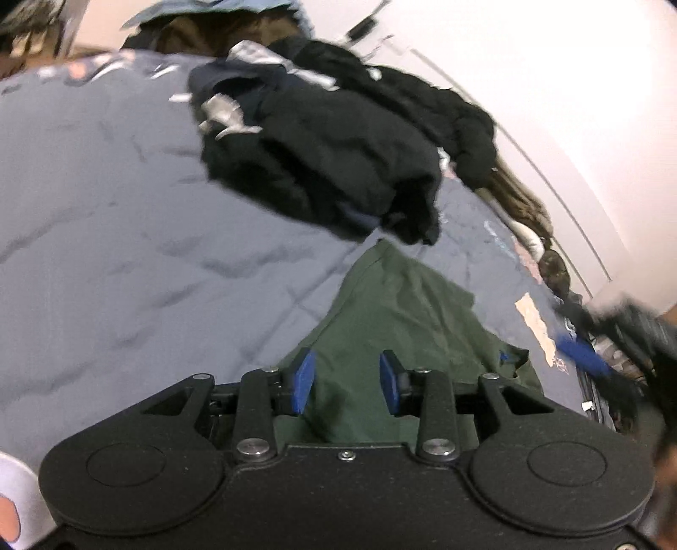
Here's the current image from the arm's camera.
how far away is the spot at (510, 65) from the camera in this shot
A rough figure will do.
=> 119 centimetres
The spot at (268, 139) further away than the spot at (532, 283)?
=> no
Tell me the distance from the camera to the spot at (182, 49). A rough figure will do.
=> 53 centimetres
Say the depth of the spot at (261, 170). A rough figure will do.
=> 25 centimetres
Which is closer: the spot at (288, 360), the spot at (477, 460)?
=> the spot at (477, 460)
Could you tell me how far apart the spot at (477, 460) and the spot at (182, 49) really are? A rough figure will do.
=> 87 centimetres
